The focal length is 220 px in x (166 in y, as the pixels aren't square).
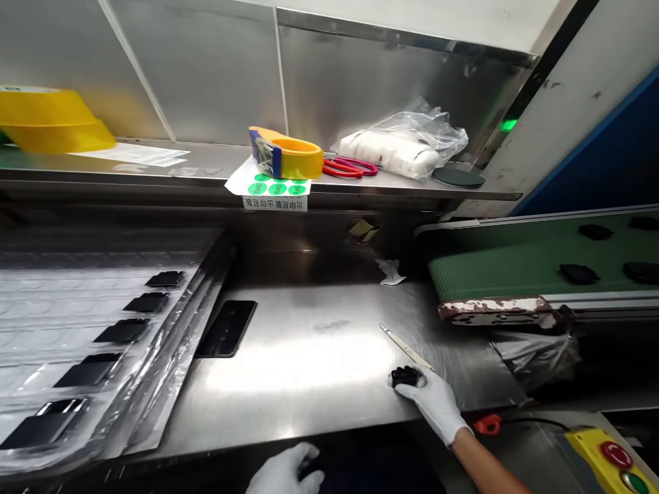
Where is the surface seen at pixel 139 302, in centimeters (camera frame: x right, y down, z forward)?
(-33.2, 13.1, 42.8)

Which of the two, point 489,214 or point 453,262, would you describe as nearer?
point 453,262

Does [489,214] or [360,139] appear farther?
[489,214]

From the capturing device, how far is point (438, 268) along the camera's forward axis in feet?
1.756

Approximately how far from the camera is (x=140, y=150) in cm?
42.0

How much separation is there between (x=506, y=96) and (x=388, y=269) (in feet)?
1.913

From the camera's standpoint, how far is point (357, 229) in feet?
2.196

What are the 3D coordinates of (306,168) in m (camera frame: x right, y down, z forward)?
(-0.034, -0.164, 0.347)

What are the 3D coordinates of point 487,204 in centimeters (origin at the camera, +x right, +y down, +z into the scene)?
(53.4, -19.2, 67.9)

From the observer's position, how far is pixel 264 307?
1.957 ft

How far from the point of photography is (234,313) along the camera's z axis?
28.56 inches

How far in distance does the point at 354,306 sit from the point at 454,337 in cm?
27.5

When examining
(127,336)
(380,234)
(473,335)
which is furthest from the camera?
(380,234)

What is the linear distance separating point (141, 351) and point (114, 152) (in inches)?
16.56

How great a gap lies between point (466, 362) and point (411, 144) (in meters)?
0.639

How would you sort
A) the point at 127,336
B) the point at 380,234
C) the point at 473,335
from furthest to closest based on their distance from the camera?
the point at 380,234 > the point at 473,335 > the point at 127,336

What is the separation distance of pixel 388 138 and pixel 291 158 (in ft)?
0.710

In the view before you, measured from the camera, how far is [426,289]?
627 millimetres

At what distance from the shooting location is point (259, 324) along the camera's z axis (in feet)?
1.810

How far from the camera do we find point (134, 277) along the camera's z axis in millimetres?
490

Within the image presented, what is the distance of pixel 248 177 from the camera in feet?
1.104

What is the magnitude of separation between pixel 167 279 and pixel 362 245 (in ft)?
1.675
